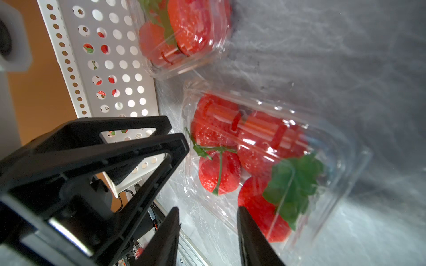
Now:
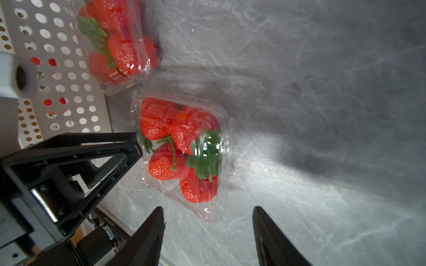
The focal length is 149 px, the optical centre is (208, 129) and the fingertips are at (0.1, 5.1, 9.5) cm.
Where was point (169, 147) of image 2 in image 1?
[230, 159]
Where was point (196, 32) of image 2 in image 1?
out of view
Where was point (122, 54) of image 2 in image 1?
[186, 21]
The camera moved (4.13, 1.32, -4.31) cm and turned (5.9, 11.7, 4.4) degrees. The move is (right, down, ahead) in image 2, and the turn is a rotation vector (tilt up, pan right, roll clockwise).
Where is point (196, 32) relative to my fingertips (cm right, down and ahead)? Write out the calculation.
In image 1: out of view, so can't triangulate
Estimated depth ≈ 13.2 cm
Right of the camera ≈ -1.1 cm
Down from the camera ≈ -8.0 cm
Offset = (right, down, depth) - fingertips = (-1.1, -8.0, 13.2) - (0.1, 5.1, 9.5) = (-1.2, -13.1, 3.7) cm
If I closed now, would that point be between the fingertips? no
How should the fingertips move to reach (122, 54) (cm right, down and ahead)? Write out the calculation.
In image 1: (186, 21)
Lens distortion: small
Corrected for the turn = (186, 21) rotated by (-5.9, -11.7, -4.4) degrees = (148, 41)
Shift in x = 148 - 122 = 26 px
Pixels from centre = 148 - 208 = -60 px
Depth = (focal length × move right - pixels from centre × move ahead) / shift = (149 × 4.13 - (-60) × (-4.31)) / 26 = (615.37 - 258.6) / 26 = 356.77 / 26 = 13.7 cm
Right of the camera ≈ -7.9 cm
Down from the camera ≈ -6.4 cm
Offset = (right, down, depth) - fingertips = (-7.9, -6.4, 13.7) - (0.1, 5.1, 9.5) = (-8.0, -11.5, 4.2) cm
If I closed now, would that point be between the fingertips? no
